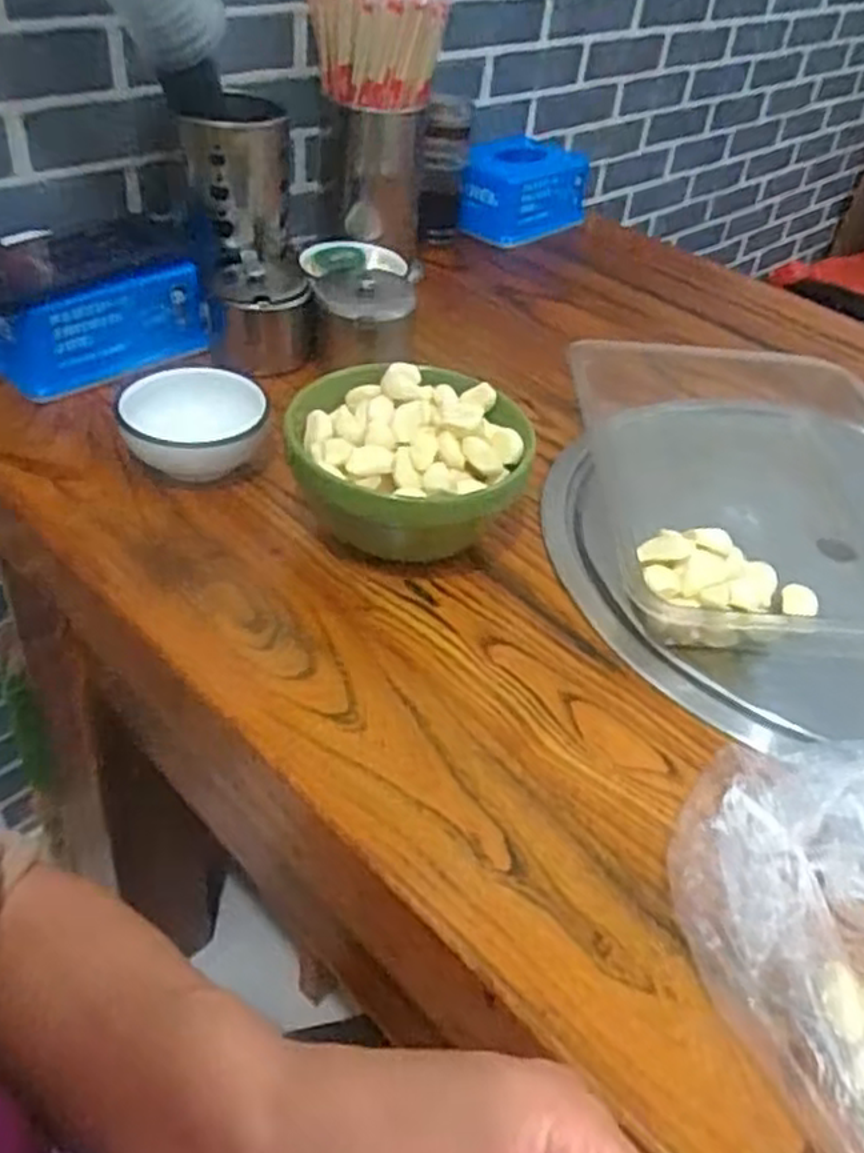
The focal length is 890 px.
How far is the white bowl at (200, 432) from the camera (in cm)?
59.4
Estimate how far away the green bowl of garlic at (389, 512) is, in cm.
55.7
